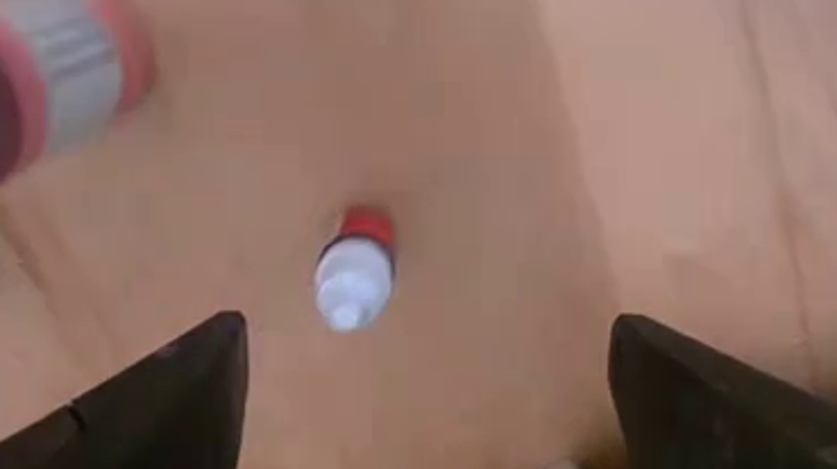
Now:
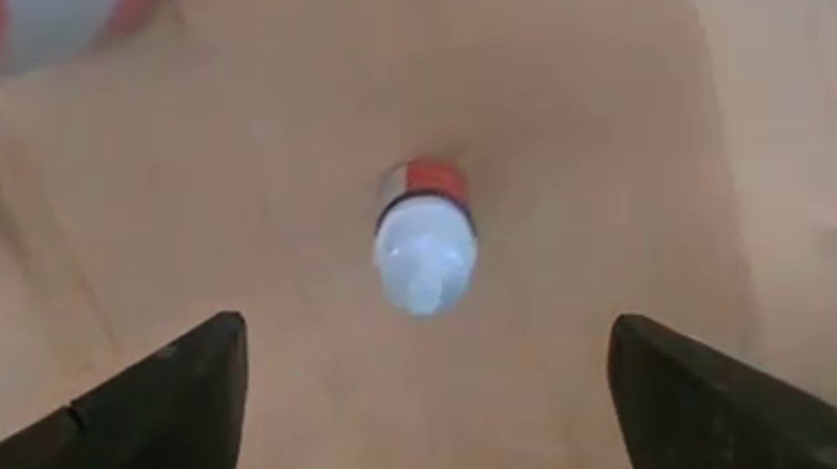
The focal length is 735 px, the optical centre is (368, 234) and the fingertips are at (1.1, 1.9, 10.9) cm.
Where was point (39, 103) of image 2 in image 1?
[58, 166]
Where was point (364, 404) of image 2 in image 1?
[317, 402]
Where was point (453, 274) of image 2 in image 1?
[370, 300]
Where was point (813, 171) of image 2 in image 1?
[658, 210]
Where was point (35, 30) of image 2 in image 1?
[66, 130]
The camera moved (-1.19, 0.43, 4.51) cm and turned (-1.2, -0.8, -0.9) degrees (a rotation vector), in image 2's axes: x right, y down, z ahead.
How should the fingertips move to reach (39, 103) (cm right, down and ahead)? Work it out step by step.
Same point in image 1: (58, 166)
Lens distortion: small
Without the rotation = (58, 166) rotated by (1.2, 0.8, 0.9) degrees = (71, 146)
Parallax in y = 146 − 103 = 43 px
Pixels from centre = 146 − 234 = -88 px
Depth = (focal length × move down − pixels from centre × move ahead) ÷ parallax = (735 × 0.43 − (-88) × 4.51) ÷ 43 = (316.05 − (-396.88)) ÷ 43 = 712.93 ÷ 43 = 16.6 cm
Right of the camera = (x − centre x) × depth ÷ focal length = (39 − 368) × 16.6 ÷ 735 = -7.4 cm
Down from the camera = (y − centre y) × depth ÷ focal length = (103 − 234) × 16.6 ÷ 735 = -3.0 cm
From the fingertips = (right, down, depth) − fingertips = (-7.4, -3.0, 16.6) − (1.1, 1.9, 10.9) = (-8.5, -4.9, 5.7) cm
If I closed now, would that point be between the fingertips? no
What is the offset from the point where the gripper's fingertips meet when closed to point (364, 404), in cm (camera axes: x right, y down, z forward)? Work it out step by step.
Same point in image 1: (317, 402)
Lens distortion: small
Without the rotation = (317, 402) rotated by (1.2, 0.8, 0.9) degrees = (325, 385)
Parallax in x = 325 − 364 = -39 px
Pixels from centre = 325 − 368 = -43 px
Depth = (focal length × move right − pixels from centre × move ahead) ÷ parallax = (735 × (-1.19) − (-43) × 4.51) ÷ (-39) = (-874.65 − (-193.93)) ÷ (-39) = -680.72 ÷ (-39) = 17.5 cm
Right of the camera = (x − centre x) × depth ÷ focal length = (364 − 368) × 17.5 ÷ 735 = -0.1 cm
Down from the camera = (y − centre y) × depth ÷ focal length = (404 − 234) × 17.5 ÷ 735 = 4.0 cm
From the fingertips = (right, down, depth) − fingertips = (-0.1, 4.0, 17.5) − (1.1, 1.9, 10.9) = (-1.2, 2.1, 6.6) cm
If I closed now, would that point be between the fingertips? no
